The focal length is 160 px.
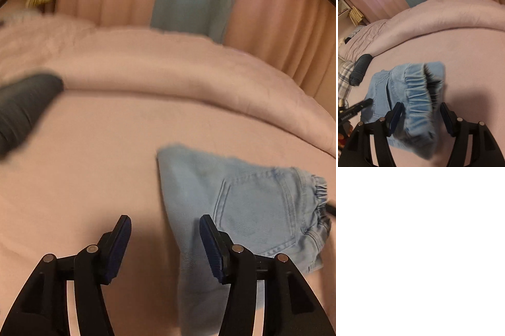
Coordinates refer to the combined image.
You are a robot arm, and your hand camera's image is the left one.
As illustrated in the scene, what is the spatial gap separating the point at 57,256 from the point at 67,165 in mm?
125

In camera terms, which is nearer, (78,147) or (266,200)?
(266,200)

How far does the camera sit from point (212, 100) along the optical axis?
1.114ft

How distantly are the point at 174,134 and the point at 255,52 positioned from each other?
1.08 m

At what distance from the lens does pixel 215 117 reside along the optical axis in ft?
1.04

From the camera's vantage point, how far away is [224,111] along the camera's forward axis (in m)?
0.34

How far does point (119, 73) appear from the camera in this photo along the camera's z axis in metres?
0.30

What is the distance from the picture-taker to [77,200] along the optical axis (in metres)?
0.17

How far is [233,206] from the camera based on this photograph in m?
0.17

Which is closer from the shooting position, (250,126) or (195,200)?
(195,200)

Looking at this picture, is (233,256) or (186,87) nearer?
(233,256)

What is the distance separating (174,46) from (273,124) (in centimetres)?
48.4

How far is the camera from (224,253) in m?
0.07

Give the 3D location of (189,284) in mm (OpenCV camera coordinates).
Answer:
(19, 105, 116)

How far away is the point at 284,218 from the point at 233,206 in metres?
0.08

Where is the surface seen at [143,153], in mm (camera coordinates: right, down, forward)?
(-35, -20, 227)

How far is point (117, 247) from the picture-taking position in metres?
0.08

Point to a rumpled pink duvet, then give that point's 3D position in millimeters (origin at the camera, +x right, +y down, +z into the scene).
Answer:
[194,77], at (57, -199, 308)

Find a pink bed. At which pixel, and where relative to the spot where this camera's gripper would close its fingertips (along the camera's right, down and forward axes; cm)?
(106, 160), offset (-8.5, -5.1, 8.1)
